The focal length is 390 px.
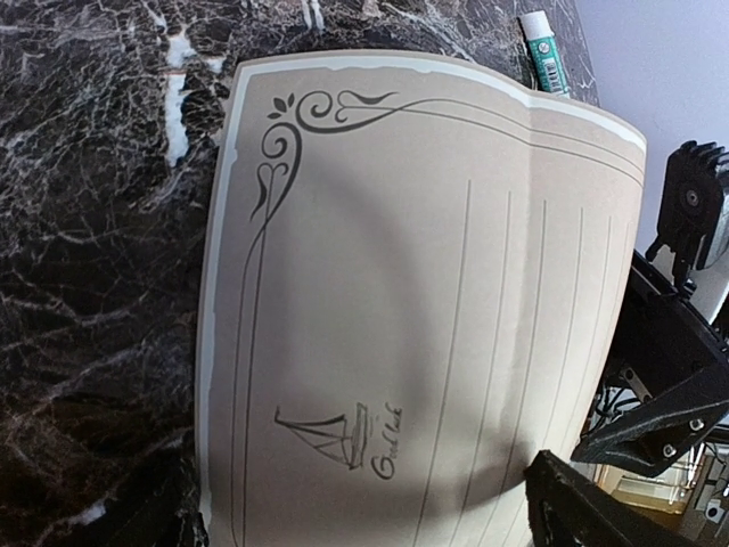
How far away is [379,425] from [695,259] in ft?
0.562

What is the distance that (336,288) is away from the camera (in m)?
0.095

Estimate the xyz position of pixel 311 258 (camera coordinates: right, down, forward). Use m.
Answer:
(-0.011, -0.004, 0.096)

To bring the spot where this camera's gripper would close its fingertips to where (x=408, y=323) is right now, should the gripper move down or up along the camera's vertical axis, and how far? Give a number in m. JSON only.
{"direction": "up", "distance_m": 0.042}

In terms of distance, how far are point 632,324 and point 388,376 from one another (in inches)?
6.47

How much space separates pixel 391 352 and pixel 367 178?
0.043 meters

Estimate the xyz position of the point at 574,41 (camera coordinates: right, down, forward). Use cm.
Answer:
(31.5, -33.4, 43.0)

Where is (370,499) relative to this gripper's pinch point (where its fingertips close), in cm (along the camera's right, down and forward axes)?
(0.2, 0.8, 0.4)

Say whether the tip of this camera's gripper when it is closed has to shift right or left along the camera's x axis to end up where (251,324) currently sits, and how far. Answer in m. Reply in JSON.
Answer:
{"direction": "left", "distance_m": 0.029}

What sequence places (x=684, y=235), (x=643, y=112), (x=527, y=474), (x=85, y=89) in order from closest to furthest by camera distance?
(x=85, y=89), (x=527, y=474), (x=684, y=235), (x=643, y=112)

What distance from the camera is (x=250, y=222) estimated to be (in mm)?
98

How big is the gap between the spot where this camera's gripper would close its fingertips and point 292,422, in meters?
0.025

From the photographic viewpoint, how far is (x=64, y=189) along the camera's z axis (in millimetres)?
72

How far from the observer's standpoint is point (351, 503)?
0.096 m

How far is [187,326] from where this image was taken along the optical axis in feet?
0.315

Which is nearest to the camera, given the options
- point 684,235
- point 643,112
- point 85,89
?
point 85,89

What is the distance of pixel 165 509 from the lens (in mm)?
74

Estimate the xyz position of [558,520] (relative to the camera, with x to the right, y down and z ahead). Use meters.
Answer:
(0.051, 0.062, 0.076)

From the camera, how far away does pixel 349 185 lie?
0.094 metres

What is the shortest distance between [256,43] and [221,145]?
3.7 cm

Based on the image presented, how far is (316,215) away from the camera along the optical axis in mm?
96

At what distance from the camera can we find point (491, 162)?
9.3 cm

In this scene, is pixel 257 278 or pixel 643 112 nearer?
pixel 257 278

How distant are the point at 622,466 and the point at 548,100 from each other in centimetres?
15.8

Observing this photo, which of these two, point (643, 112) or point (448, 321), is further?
point (643, 112)

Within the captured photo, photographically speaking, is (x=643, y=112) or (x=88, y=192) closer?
(x=88, y=192)

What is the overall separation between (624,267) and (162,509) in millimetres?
147
